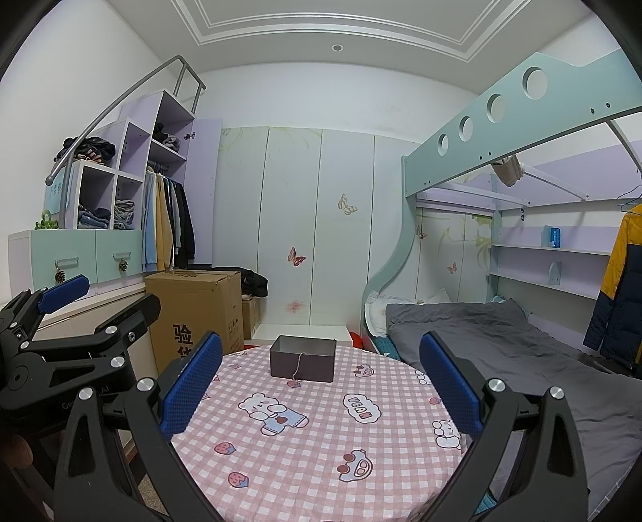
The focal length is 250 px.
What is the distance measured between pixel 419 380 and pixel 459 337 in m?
0.866

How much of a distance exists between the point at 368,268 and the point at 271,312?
770 millimetres

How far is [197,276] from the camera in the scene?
1.110 meters

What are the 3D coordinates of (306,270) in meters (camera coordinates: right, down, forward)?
(-0.088, 0.061, 1.749)

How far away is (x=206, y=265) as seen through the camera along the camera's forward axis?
1640 millimetres

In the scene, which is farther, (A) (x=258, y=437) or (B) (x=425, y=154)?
(B) (x=425, y=154)

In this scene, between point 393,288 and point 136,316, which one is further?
point 393,288

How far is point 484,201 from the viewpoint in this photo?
1.702 metres

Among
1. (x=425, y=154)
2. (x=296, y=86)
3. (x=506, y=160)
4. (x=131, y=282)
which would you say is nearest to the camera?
(x=506, y=160)

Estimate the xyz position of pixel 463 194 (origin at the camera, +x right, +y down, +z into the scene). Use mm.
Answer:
(1146, -540, 1690)

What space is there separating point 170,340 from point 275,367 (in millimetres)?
843

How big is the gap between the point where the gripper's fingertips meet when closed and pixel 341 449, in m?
0.299

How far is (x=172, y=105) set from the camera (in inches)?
48.07

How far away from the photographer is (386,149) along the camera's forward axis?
170.0cm

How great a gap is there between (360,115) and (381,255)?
3.622 feet

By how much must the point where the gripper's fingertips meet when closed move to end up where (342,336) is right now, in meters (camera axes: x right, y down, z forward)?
(0.147, 0.446, 1.429)

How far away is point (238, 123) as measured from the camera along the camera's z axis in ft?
5.408

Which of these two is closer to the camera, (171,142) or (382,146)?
(171,142)

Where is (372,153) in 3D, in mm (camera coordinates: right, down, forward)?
(397, -810, 1699)

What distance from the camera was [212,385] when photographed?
0.441 meters

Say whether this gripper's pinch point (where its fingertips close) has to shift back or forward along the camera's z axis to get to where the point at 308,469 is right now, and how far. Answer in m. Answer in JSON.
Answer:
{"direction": "forward", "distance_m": 0.124}

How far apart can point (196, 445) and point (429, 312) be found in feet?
4.895

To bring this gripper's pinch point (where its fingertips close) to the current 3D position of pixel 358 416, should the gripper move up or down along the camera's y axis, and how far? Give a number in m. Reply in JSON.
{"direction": "down", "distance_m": 0.240}

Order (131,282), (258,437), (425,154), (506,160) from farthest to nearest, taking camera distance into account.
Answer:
(425,154) > (131,282) > (506,160) > (258,437)

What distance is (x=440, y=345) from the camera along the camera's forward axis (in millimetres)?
90

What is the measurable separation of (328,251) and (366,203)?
1.452ft

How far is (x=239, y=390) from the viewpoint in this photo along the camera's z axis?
0.439 meters
